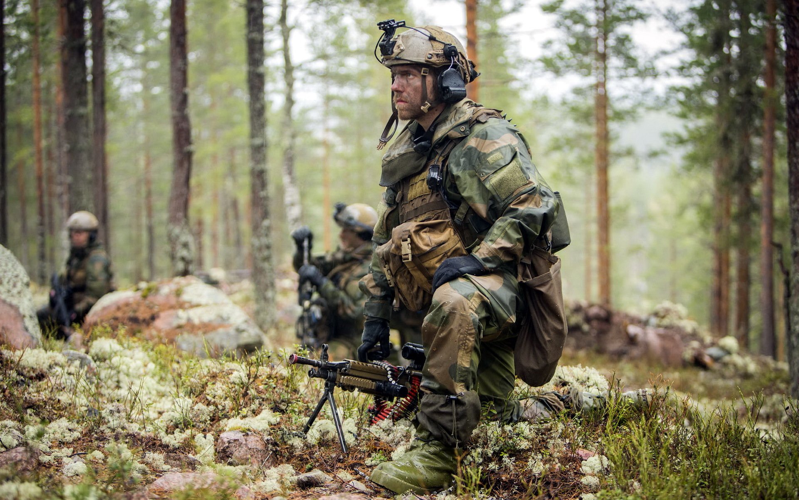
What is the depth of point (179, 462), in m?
3.38
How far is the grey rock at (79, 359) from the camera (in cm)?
471.5
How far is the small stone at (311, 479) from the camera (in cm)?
324.8
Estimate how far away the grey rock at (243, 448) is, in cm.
354.3
